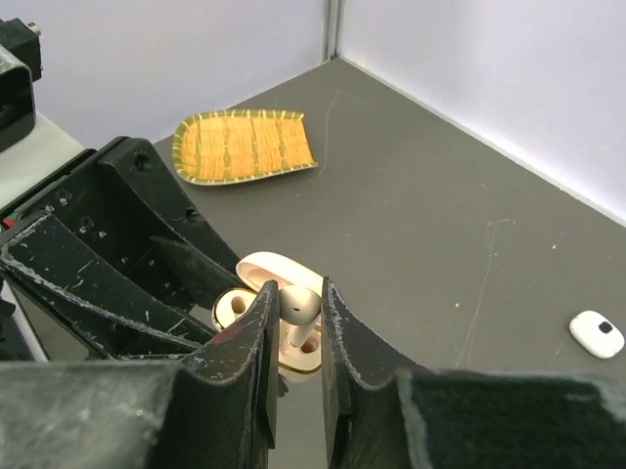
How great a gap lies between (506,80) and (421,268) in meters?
0.36

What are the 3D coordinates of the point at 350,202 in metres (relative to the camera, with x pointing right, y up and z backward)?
(0.057, 0.052, -0.576)

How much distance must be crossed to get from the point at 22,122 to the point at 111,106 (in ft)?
1.71

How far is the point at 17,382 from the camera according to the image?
0.03 m

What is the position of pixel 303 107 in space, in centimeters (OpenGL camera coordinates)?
(-1.7, 24.2, -71.3)

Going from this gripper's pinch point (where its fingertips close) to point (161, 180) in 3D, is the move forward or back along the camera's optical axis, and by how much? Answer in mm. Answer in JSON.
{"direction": "forward", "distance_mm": 23}

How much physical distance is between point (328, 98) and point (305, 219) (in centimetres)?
30.4

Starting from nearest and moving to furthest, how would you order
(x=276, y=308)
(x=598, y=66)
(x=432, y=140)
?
1. (x=276, y=308)
2. (x=598, y=66)
3. (x=432, y=140)

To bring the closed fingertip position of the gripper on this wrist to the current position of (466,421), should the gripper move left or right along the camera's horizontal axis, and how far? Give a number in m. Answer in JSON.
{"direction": "right", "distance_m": 0.016}

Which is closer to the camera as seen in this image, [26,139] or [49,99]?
[26,139]

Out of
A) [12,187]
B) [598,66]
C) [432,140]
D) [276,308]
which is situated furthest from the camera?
[432,140]

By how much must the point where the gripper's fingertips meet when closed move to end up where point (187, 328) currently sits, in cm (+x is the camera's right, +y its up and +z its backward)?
(-4.8, -1.8, -0.9)

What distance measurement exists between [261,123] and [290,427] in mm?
465

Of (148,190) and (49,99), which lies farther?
(49,99)

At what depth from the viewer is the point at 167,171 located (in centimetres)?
17.5

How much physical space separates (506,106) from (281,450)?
0.62 m

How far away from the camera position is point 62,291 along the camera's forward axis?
139 millimetres

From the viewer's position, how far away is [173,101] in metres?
0.67

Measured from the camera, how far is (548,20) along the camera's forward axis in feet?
1.74

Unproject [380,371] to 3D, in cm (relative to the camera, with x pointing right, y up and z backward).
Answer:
(1.2, -2.4, -7.0)

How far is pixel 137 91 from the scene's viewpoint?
611mm

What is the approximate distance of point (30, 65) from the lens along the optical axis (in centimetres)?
13.9

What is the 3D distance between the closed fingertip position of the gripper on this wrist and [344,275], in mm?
356

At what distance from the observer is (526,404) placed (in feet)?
0.10

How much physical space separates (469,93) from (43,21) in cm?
64.6

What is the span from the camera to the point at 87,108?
57.3 cm

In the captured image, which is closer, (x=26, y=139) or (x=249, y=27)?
(x=26, y=139)
